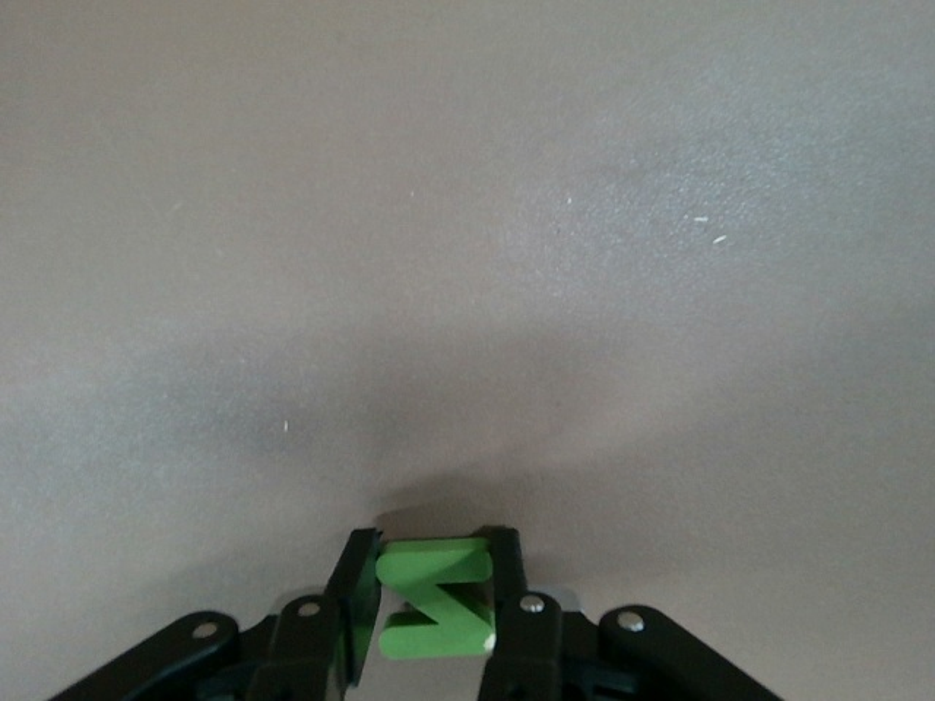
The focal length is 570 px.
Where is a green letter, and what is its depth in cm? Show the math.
Location: (434, 602)
Edge pixels: (433, 539), (438, 656)
Size in pixels = sqrt((438 - 433)^2 + (656 - 539)^2) = 117 px
Physical size: about 3.3 cm
Distance = focal length * physical size / size in pixels = 570 * 3.3 / 117 = 16.1 cm
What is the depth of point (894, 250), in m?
0.15
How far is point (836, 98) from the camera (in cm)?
14.8
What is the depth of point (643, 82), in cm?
15.0
